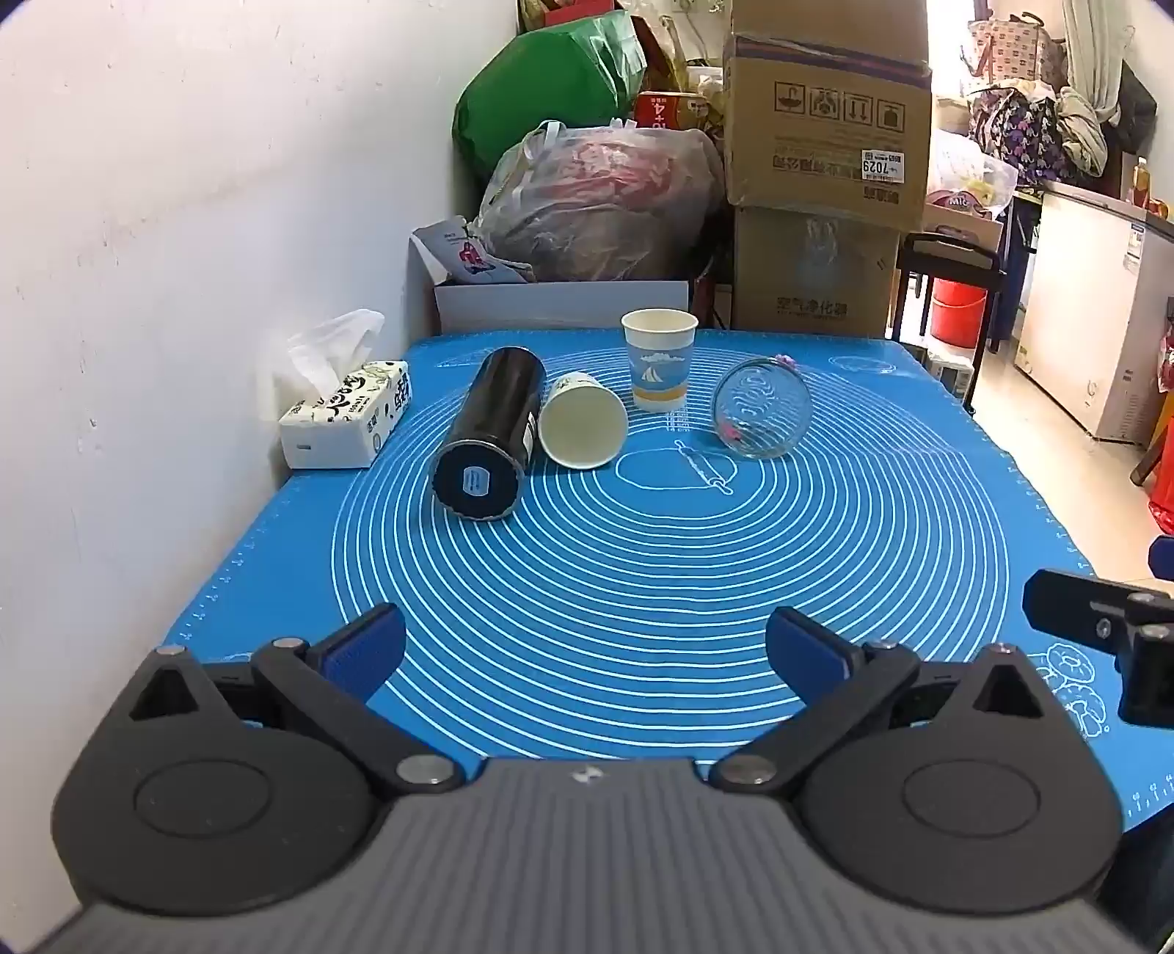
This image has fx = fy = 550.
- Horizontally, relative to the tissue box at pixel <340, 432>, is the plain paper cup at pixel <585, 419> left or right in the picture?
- right
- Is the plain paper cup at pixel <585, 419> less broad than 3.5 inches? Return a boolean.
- true
